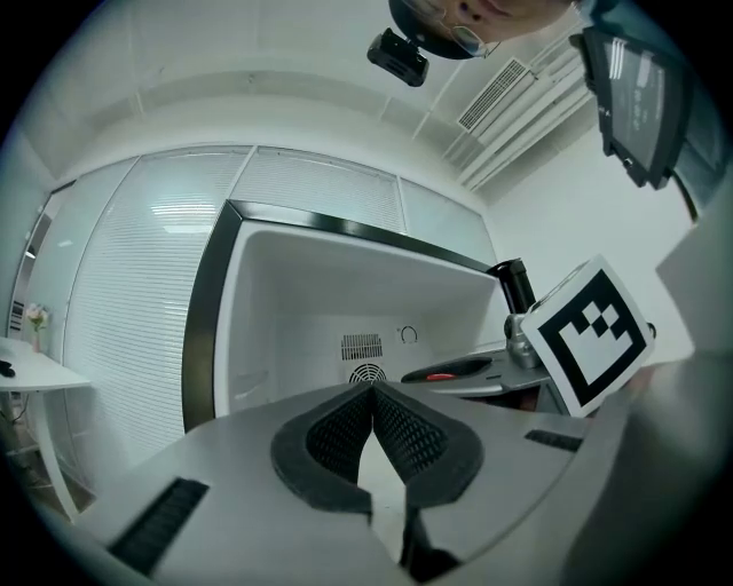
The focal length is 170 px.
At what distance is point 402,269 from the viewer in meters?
0.187

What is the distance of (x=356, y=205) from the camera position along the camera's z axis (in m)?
1.020

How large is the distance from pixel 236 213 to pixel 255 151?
4.499 feet

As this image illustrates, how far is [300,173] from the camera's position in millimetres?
941

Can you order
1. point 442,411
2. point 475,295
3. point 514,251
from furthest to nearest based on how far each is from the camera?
1. point 514,251
2. point 475,295
3. point 442,411

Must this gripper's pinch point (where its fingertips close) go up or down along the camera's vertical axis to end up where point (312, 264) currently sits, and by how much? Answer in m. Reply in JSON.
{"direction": "up", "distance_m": 0.080}

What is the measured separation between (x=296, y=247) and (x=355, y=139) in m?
1.744

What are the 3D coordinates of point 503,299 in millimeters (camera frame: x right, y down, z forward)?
(240, 11, 263)

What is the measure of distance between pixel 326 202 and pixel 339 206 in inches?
3.14

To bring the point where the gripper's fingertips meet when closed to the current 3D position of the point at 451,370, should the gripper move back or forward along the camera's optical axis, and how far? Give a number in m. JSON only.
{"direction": "forward", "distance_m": 0.053}

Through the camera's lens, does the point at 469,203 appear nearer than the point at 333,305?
No

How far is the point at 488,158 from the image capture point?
134.5 cm

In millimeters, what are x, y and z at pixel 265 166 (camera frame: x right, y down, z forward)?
(-657, -808, 862)

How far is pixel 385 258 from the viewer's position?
0.164 meters

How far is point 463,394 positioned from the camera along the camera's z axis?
0.349ft

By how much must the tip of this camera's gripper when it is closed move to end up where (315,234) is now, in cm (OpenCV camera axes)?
(-4.9, -9.9, 1.8)

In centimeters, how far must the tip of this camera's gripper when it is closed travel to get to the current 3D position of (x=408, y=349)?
28.9

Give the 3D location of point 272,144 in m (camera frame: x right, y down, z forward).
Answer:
(-0.686, -1.059, 0.914)

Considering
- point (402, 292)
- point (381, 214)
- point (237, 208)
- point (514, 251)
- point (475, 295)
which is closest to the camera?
point (237, 208)

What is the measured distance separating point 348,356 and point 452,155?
8.583 feet

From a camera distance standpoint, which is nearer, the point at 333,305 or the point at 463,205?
the point at 333,305

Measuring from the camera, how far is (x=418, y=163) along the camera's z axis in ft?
4.830

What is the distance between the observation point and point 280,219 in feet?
0.379

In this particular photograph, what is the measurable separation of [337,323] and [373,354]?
3.84 inches

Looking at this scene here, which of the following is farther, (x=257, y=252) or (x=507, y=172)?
(x=507, y=172)

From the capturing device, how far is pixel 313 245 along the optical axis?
0.135 m

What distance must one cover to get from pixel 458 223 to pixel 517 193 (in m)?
1.009
